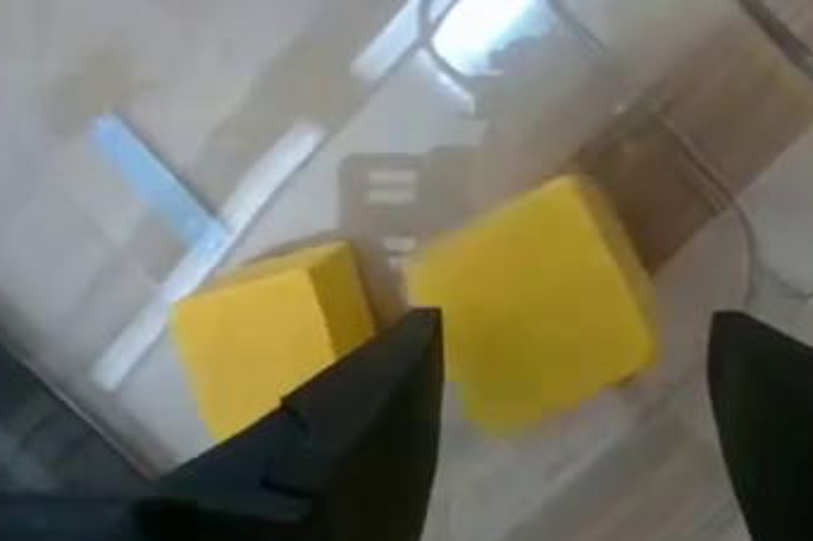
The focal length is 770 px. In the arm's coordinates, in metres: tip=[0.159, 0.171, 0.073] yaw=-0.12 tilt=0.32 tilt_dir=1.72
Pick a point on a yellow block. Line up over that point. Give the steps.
Yellow block: pixel (268, 327)
Going straight down, the gripper lands at: (581, 315)
Error right in the picture ≈ -0.060 m
Error up in the picture ≈ -0.005 m
Picture right, in the arm's axes = (cos(yaw), sin(yaw)) = (cos(-0.12), sin(-0.12)) = (0.993, -0.120)
Picture up, in the arm's axes = (-sin(yaw), cos(yaw)) = (0.120, 0.993)
Move = error right × picture right + error up × picture up = -0.060 × (0.993, -0.120) + (-0.005) × (0.120, 0.993) = (-0.060, 0.002) m
Target = tip + move = (0.159, 0.171) + (-0.060, 0.002) = (0.099, 0.173) m
Length of the move = √((-0.060)² + 0.002²) = 0.060 m
Already lined up (within 0.02 m)? 0.060 ≥ 0.02, so no
